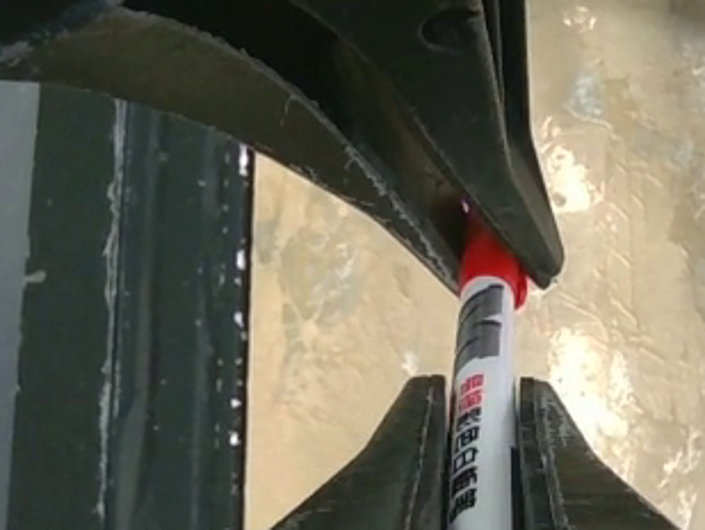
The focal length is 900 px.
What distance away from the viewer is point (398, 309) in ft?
1.12

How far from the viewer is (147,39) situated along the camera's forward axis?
105mm

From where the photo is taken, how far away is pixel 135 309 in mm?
393

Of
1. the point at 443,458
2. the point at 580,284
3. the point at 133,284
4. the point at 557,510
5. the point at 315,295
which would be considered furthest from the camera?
the point at 133,284

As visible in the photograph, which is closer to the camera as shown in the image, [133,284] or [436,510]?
[436,510]

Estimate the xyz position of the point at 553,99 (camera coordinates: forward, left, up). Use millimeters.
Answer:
(324, -73, 61)

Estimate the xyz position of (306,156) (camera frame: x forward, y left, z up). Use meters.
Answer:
(0.146, 0.007, 0.017)

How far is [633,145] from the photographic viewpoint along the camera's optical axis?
30.7 cm

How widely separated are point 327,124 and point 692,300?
0.19 m

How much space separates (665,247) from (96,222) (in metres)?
0.24

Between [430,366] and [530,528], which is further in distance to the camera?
[430,366]

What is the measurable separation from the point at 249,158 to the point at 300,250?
1.85 inches

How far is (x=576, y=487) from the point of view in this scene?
9.6cm

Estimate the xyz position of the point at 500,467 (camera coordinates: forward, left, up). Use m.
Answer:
(0.118, -0.020, -0.027)

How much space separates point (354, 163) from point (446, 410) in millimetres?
43

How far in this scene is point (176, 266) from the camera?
387 millimetres

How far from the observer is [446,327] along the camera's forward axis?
13.01 inches

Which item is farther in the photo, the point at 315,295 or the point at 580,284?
the point at 315,295

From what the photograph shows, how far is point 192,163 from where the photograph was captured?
0.39 m

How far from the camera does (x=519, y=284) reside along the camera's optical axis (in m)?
0.17

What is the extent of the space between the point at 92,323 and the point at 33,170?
0.08m

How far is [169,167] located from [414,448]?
0.31m

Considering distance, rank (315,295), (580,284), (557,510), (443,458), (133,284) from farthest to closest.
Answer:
(133,284) → (315,295) → (580,284) → (443,458) → (557,510)
